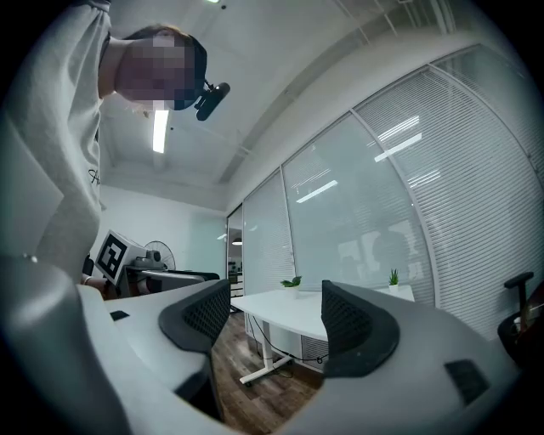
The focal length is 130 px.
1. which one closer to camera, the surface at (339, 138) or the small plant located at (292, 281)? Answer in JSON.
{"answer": "small plant located at (292, 281)"}
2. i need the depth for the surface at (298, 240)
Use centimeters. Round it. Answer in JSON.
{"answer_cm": 124}
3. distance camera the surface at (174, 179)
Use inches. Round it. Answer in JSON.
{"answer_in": 99}
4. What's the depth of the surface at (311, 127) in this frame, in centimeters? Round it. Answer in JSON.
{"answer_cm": 134}
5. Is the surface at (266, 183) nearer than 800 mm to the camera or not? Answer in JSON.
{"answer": false}
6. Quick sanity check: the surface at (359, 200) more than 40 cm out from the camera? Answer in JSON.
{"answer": true}
